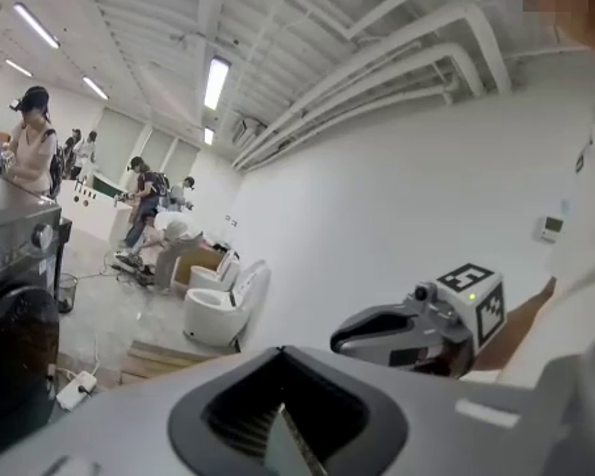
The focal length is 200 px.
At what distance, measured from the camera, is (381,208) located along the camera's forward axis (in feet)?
3.999

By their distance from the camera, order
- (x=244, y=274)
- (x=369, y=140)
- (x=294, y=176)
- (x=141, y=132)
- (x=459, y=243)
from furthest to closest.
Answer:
(x=141, y=132) → (x=294, y=176) → (x=244, y=274) → (x=369, y=140) → (x=459, y=243)

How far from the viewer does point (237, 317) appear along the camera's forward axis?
5.931 feet

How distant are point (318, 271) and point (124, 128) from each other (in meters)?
5.814

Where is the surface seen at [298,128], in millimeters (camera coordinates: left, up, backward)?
(-36, 1338, -2268)

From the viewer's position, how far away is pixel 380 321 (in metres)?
0.226

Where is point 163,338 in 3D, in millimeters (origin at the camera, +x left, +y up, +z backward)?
(1221, -923, -1435)

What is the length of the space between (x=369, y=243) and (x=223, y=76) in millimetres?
2134

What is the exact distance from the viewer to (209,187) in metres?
4.687

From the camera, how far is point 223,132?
12.753ft

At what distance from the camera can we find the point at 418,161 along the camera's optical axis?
43.27 inches

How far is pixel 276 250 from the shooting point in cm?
213.6

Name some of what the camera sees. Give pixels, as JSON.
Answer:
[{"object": "dial", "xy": [46, 233]}]

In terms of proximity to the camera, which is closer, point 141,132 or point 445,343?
point 445,343

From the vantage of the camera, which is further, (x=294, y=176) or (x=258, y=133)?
(x=258, y=133)

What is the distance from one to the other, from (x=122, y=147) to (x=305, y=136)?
4.663 metres

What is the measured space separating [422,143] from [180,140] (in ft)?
17.437

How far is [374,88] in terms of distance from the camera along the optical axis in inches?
54.96
